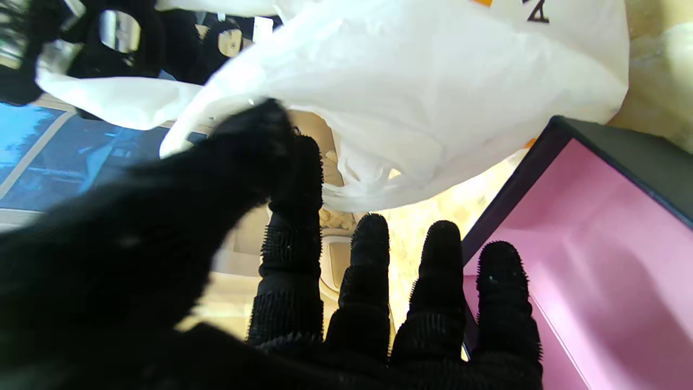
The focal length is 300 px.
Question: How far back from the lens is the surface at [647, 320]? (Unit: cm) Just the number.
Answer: 15.5

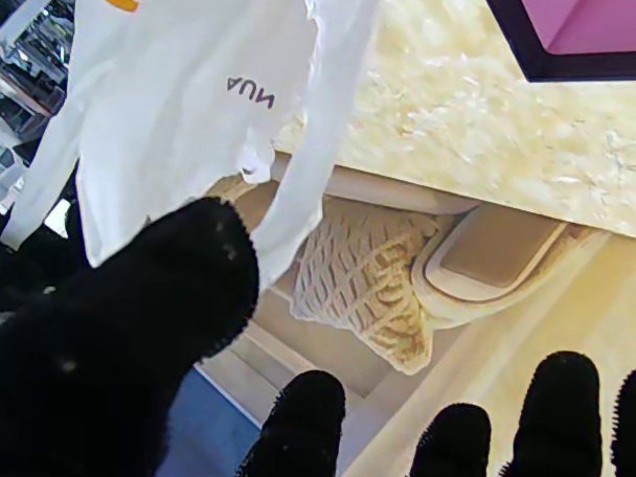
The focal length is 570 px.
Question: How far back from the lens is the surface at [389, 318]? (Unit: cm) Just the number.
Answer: 55.8

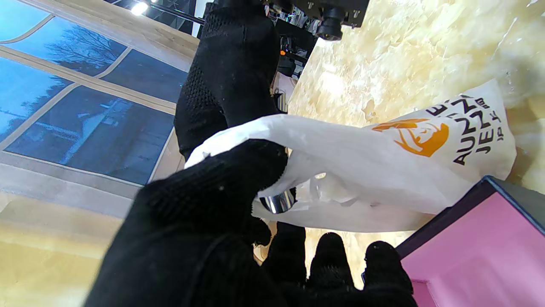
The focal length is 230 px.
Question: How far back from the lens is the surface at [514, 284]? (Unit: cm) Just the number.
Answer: 16.7

